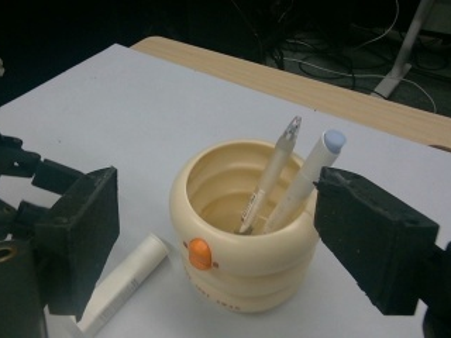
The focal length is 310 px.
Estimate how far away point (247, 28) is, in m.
1.428
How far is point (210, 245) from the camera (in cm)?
17.3
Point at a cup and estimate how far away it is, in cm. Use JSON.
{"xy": [245, 269], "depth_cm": 17.3}
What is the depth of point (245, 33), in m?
1.446
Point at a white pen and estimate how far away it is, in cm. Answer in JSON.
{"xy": [326, 151], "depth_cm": 15.3}
